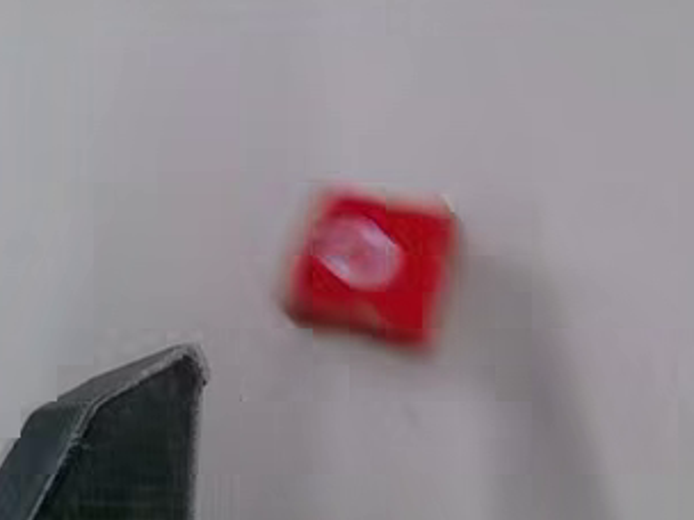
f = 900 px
please estimate depth for the surface at 610,425
Use cm.
17.0
How far off is the surface at 464,445 from whoever took this picture (cm)?
17.1
Tell me the distance from the camera to the surface at 51,439. Use cm.
7.4
Along the viewing direction, how far away is the surface at 149,439 (cm)?
8.7
